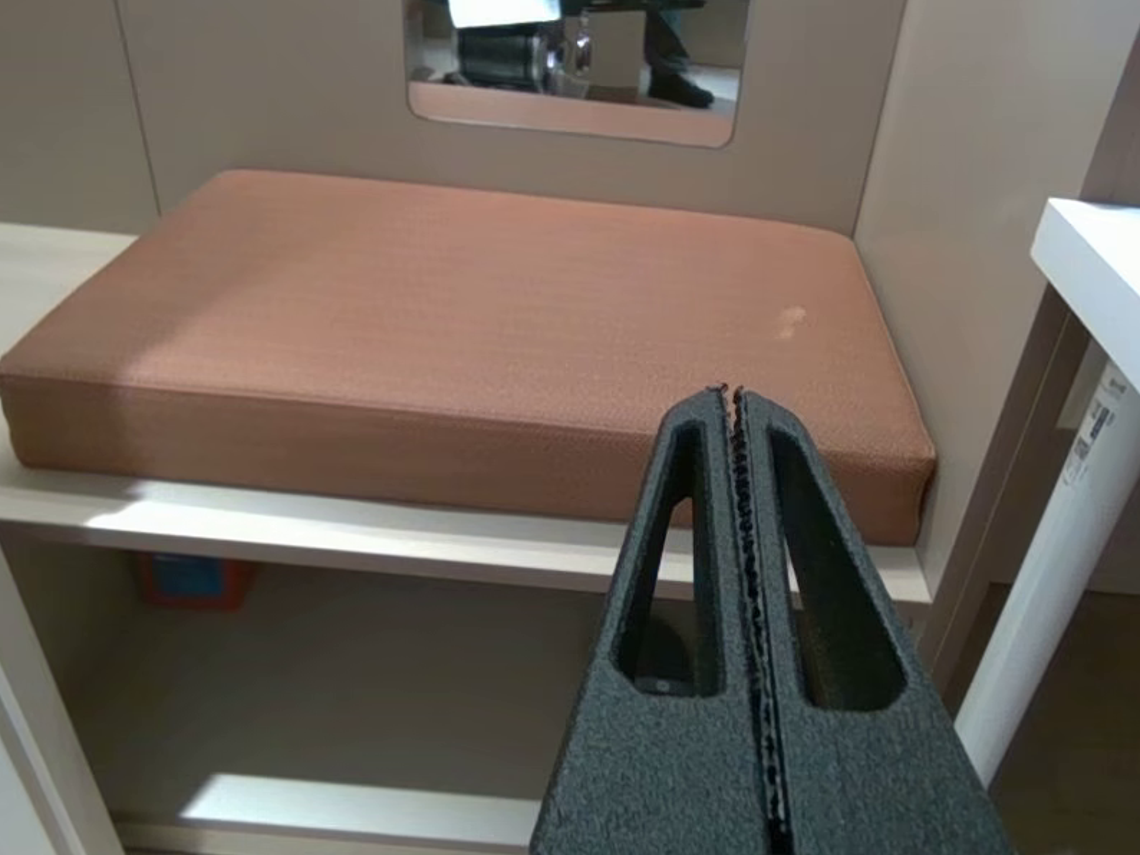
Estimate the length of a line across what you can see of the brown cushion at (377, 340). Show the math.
Real size ≈ 66.4 cm
Opposite edges: (52, 311), (910, 388)
Size in the image = √((910 - 52)² + (388 - 311)²) = 861 px
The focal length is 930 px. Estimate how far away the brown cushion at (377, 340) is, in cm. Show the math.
Depth = focal length · real size / size in the image = 930 · 66.4 / 861 = 71.7 cm
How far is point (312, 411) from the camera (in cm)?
65.0
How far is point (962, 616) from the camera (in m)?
0.658
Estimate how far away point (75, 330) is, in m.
0.684
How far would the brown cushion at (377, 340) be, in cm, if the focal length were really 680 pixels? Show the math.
Depth = focal length · real size / size in the image = 680 · 66.4 / 861 = 52.4 cm
